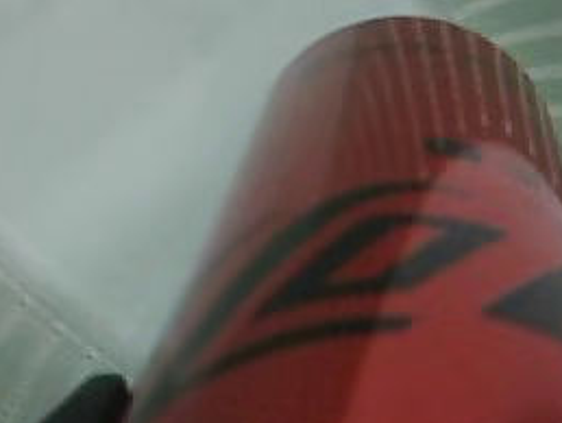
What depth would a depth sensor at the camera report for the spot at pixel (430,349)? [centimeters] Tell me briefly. The spot at pixel (430,349) sits about 8.6 centimeters away.
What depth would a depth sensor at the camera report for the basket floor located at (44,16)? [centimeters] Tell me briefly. The basket floor located at (44,16) sits about 26.8 centimeters away.
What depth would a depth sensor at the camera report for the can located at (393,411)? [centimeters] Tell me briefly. The can located at (393,411) sits about 7.9 centimeters away.
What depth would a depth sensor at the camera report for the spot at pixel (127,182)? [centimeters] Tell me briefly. The spot at pixel (127,182) sits about 27.5 centimeters away.
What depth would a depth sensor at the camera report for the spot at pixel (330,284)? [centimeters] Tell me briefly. The spot at pixel (330,284) sits about 9.7 centimeters away.
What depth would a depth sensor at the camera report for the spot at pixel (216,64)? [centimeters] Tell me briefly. The spot at pixel (216,64) sits about 27.1 centimeters away.
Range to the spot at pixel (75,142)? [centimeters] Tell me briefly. Roughly 27.3 centimeters.
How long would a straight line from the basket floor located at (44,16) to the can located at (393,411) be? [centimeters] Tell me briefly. I'd say 20.9 centimeters.
